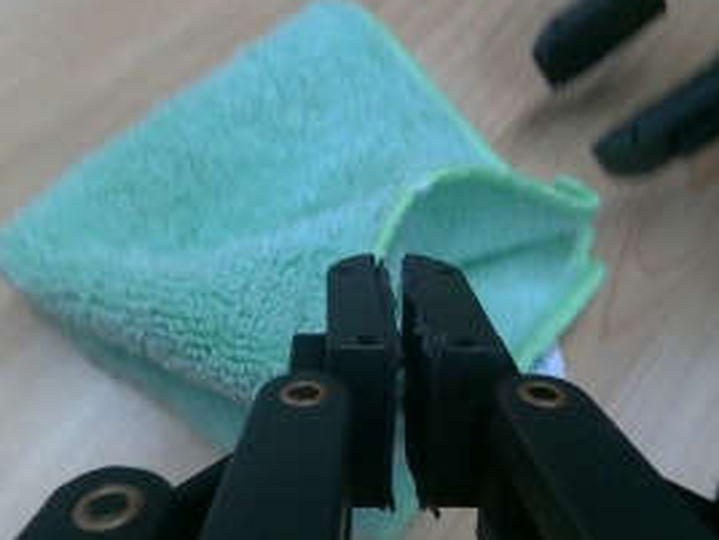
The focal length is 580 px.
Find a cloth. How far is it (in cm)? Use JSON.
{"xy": [226, 245], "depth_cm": 15.1}
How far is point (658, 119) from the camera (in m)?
0.159
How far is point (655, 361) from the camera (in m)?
0.187
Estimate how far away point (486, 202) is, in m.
0.162
